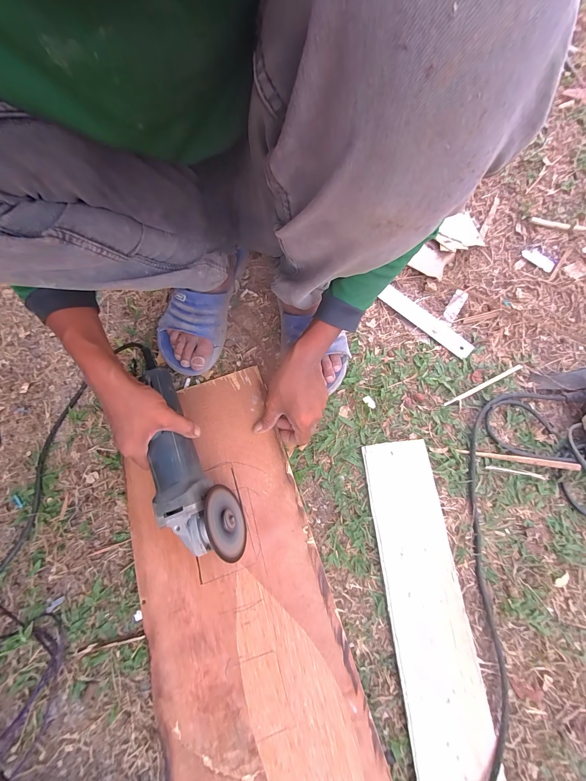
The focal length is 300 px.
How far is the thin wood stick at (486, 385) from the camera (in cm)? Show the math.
Edge pixels: (442, 407), (522, 365)
Actual size: about 15.4 cm
Size in pixels = sqrt((522 - 442)^2 + (407 - 365)^2) = 90 px
Depth = focal length * actual size / size in pixels = 300 * 15.4 / 90 = 51.3 cm
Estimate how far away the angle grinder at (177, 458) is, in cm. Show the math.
Edge pixels: (142, 375), (240, 557)
Actual size: about 28.9 cm
Size in pixels = sqrt((240 - 142)^2 + (557 - 375)^2) = 207 px
Depth = focal length * actual size / size in pixels = 300 * 28.9 / 207 = 41.9 cm
